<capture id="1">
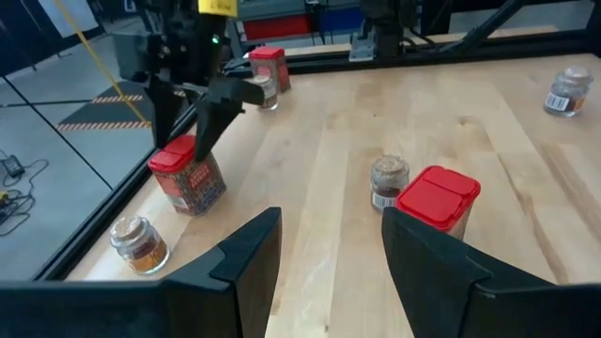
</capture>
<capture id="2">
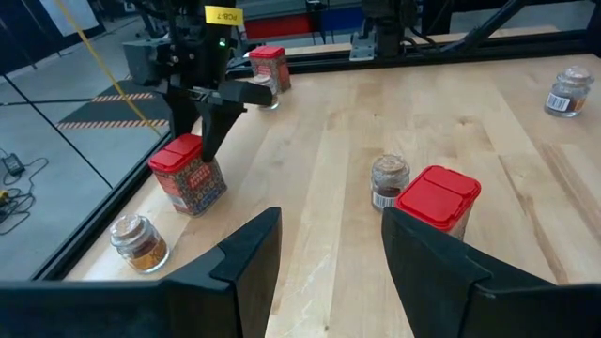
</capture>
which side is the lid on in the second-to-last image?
right
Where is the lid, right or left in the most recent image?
right
